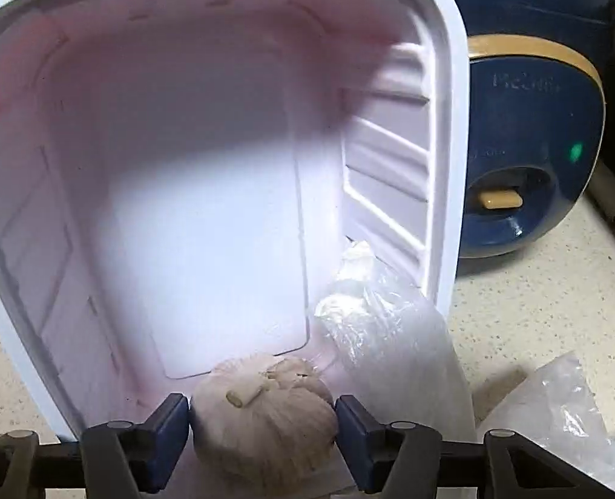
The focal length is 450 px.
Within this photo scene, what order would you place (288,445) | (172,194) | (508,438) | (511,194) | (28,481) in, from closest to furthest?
(28,481) → (508,438) → (288,445) → (172,194) → (511,194)

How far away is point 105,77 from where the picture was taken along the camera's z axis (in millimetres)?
111

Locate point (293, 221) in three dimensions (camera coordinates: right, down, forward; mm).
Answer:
(-5, -10, 156)

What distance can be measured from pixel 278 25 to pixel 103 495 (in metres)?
0.127

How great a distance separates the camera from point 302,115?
0.140 metres

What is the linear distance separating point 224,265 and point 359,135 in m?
0.063

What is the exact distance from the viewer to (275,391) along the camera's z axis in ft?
0.388

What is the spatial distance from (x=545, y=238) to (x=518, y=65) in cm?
17.2

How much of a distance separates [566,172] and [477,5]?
0.083 meters

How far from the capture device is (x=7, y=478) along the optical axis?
0.182 ft

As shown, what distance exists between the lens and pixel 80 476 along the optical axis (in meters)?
0.072

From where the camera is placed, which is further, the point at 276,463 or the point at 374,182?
the point at 374,182

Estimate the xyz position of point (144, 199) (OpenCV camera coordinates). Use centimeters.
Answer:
(-5.0, -1.6, 13.3)

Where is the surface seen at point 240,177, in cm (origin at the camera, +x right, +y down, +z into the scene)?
(-2.1, -2.3, 14.2)

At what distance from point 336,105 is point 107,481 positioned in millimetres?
121

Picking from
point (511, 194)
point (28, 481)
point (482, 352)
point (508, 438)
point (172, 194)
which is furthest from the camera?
point (482, 352)

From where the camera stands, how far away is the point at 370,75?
0.396 feet

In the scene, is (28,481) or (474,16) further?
(474,16)

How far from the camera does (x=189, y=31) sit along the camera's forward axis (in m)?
0.115

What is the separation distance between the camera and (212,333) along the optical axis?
0.543ft

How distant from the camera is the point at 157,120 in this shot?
0.405 feet

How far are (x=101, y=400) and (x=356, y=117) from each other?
0.115m

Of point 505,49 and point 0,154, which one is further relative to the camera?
point 505,49
